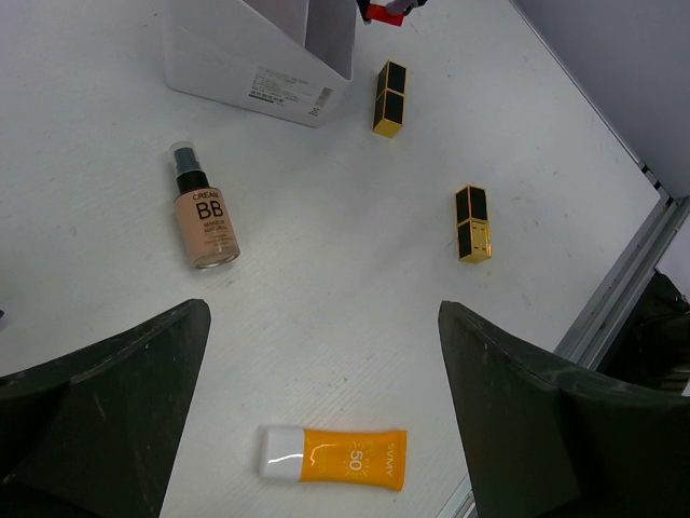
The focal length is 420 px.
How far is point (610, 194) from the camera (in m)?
0.540
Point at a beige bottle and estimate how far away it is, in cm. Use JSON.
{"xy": [209, 237], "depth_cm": 30.1}
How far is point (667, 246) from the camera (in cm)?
54.5
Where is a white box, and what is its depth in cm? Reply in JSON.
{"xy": [274, 58], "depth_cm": 31.3}
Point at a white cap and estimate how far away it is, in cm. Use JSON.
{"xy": [284, 441], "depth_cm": 29.9}
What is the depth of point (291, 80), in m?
0.336
